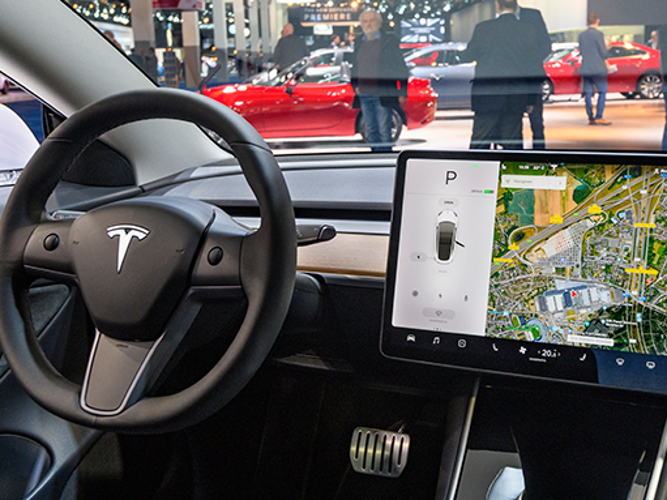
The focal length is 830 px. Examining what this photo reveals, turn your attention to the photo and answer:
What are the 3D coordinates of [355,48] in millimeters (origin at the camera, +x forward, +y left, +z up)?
(5266, -144, 1261)

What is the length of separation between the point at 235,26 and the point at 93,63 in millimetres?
17484

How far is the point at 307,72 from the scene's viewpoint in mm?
5533

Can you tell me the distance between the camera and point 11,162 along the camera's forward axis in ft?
6.37

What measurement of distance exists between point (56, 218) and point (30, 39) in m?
0.52

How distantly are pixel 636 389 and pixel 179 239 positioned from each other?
2.67ft

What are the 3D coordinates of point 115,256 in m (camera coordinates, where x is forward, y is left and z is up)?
(1.17, 0.30, -0.01)

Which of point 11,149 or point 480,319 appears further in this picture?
point 11,149

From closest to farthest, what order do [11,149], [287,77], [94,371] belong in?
[94,371], [11,149], [287,77]

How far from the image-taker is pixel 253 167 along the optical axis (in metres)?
1.11

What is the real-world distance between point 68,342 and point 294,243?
974 millimetres

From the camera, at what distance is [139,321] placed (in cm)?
115

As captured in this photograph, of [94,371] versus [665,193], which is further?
[665,193]

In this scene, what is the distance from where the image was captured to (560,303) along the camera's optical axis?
4.72 feet

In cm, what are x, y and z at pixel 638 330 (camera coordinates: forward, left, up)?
(139, -52, -14)

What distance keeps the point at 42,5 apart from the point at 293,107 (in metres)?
3.21

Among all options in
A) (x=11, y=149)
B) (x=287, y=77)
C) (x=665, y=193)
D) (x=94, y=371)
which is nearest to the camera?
(x=94, y=371)

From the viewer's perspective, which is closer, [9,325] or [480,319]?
[9,325]

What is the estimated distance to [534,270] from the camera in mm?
1446

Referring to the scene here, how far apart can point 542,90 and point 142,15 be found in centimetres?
755

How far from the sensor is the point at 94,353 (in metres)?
1.17

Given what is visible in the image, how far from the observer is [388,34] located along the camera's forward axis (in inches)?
214

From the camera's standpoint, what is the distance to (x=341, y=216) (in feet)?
7.03
